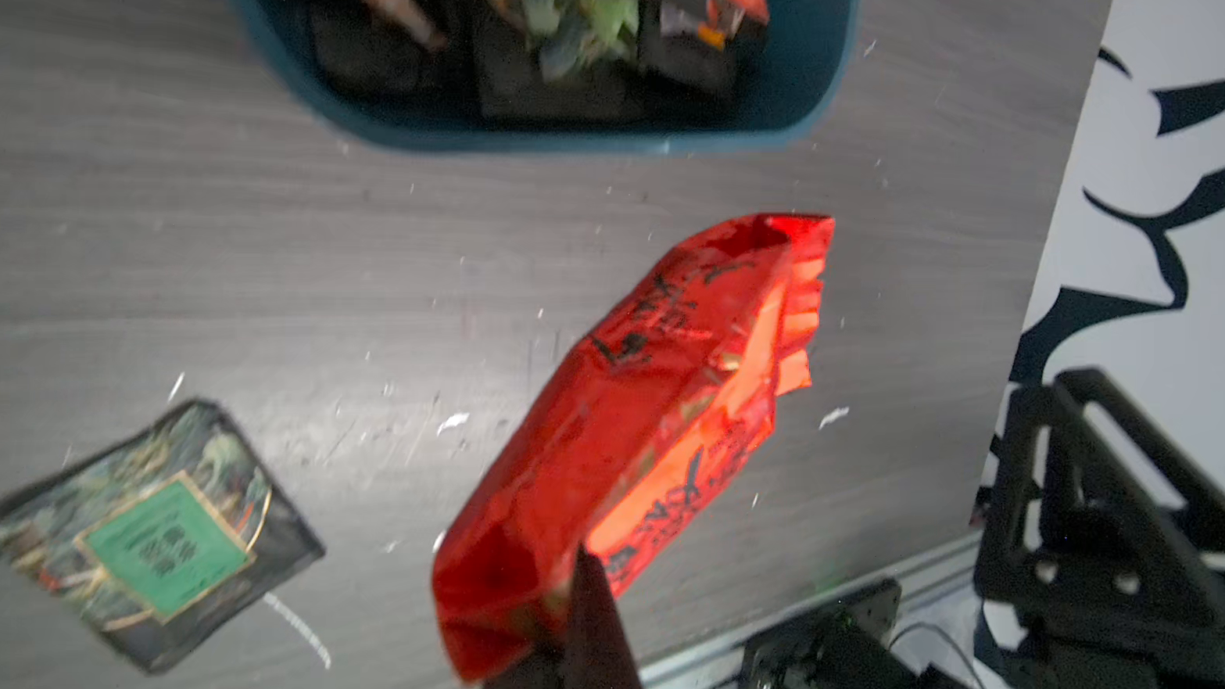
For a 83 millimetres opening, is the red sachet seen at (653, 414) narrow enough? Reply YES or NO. YES
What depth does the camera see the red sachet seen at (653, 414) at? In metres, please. 0.081
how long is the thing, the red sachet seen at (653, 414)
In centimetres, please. 9.4
